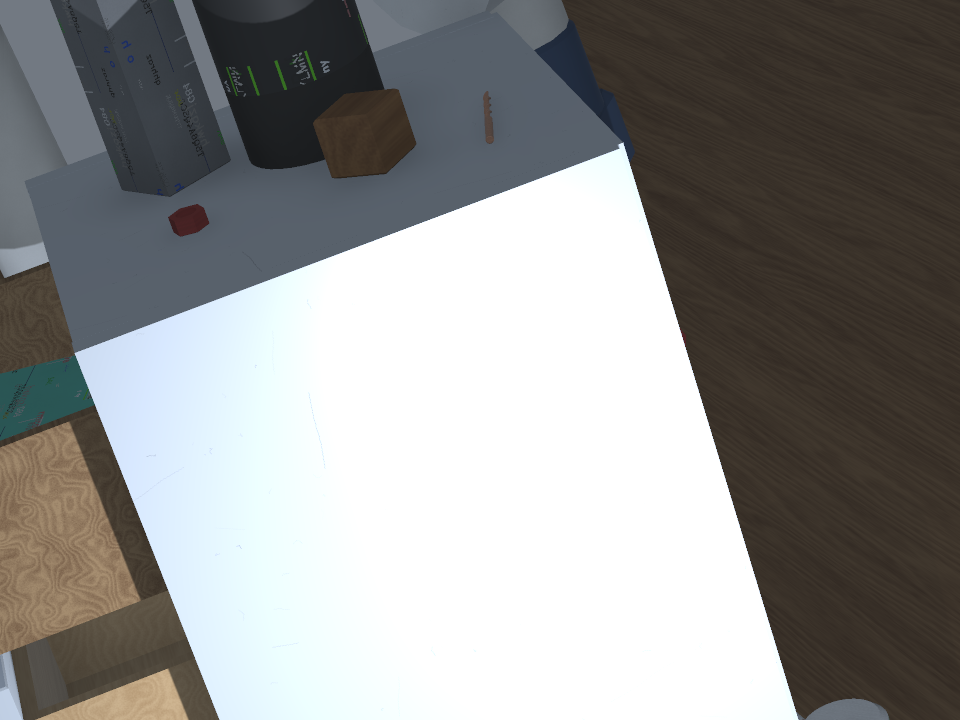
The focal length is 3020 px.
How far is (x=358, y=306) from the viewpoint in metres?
1.37

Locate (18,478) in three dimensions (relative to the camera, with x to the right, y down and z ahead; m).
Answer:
(-0.213, 0.055, 1.391)

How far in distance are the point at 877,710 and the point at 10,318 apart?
529 millimetres

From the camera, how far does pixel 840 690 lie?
11.906 feet

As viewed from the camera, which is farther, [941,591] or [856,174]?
[856,174]

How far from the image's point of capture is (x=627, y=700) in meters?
1.48

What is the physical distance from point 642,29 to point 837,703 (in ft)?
14.53

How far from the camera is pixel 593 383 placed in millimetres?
1414

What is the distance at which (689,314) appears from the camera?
15.563 ft

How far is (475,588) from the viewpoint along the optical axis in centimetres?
143.7

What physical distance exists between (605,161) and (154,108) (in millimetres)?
249

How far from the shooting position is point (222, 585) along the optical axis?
140.7 centimetres

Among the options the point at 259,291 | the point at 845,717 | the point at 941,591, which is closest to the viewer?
the point at 259,291

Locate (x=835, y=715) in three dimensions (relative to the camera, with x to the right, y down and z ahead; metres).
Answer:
(0.200, 0.200, 1.702)

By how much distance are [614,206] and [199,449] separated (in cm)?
22.0

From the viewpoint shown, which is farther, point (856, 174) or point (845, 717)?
point (856, 174)

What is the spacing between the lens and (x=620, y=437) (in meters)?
1.43
